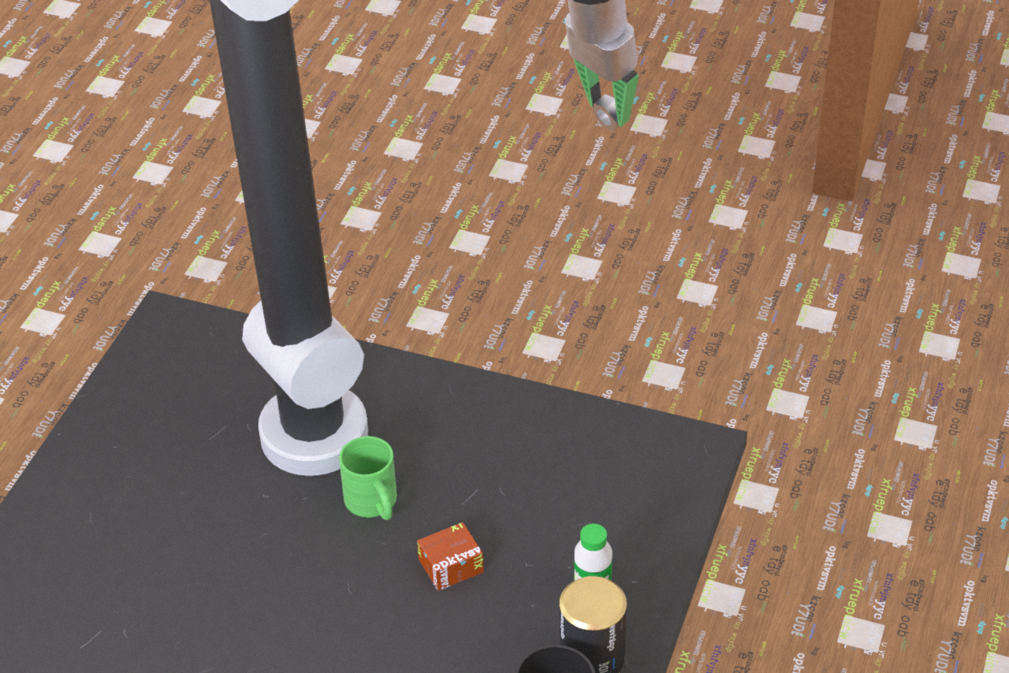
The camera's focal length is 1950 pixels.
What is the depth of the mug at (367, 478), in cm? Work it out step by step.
Real size ≈ 9.8 cm
Opposite edges: (364, 436), (371, 516)
Size in pixels = sqrt((371 - 364)^2 + (516 - 436)^2) = 80 px
Depth = focal length * real size / size in pixels = 1950 * 9.8 / 80 = 238.9 cm
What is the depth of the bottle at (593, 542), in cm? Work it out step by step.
Real size ≈ 6.0 cm
Opposite edges: (593, 524), (593, 575)
Size in pixels = 575 - 524 = 51 px
Depth = focal length * real size / size in pixels = 1950 * 6.0 / 51 = 229.4 cm
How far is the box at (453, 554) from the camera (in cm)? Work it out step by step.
Real size ≈ 6.8 cm
Opposite edges: (423, 567), (477, 545)
Size in pixels = sqrt((477 - 423)^2 + (567 - 545)^2) = 58 px
Depth = focal length * real size / size in pixels = 1950 * 6.8 / 58 = 228.6 cm
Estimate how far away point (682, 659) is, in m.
3.309
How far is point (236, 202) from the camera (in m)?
4.183
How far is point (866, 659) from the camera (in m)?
3.301
